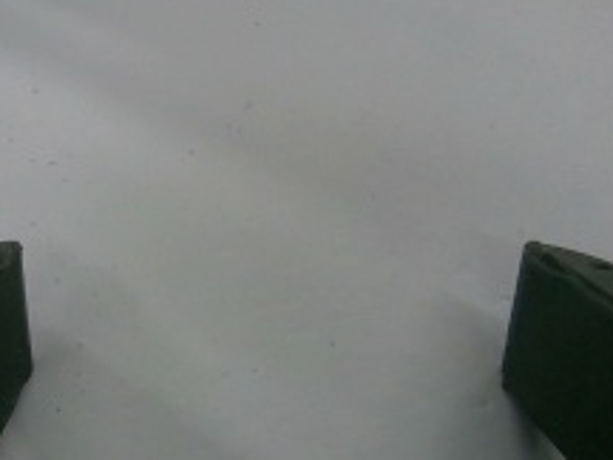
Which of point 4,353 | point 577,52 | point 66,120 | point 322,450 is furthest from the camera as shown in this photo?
point 577,52

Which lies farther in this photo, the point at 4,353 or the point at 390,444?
the point at 390,444

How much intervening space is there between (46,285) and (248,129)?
0.05 m

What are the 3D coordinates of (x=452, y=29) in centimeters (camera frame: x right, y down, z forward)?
(3.3, -4.6, 14.9)

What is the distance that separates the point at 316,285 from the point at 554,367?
0.139 ft

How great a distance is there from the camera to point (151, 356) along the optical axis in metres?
0.10

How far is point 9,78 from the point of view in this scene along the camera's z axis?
126mm

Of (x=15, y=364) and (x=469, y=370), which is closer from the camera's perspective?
(x=15, y=364)

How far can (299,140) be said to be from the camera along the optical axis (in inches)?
5.05

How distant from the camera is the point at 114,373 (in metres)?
0.10

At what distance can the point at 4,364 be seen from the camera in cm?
7.7

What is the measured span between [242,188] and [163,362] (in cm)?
3.8

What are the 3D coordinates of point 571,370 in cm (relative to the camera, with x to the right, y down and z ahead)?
(3.2, 1.7, 8.1)

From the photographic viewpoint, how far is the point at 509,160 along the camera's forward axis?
0.437ft

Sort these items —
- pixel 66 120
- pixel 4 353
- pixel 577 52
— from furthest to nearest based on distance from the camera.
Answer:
pixel 577 52 → pixel 66 120 → pixel 4 353

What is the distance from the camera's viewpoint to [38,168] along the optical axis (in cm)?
11.6

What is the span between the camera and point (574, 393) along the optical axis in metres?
0.08

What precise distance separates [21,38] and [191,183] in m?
0.06

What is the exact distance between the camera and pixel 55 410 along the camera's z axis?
9.5cm

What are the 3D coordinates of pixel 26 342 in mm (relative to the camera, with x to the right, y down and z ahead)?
(-45, 18, 95)

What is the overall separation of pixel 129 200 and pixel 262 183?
0.086ft

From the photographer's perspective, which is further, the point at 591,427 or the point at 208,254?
the point at 208,254

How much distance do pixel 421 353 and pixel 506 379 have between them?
14mm
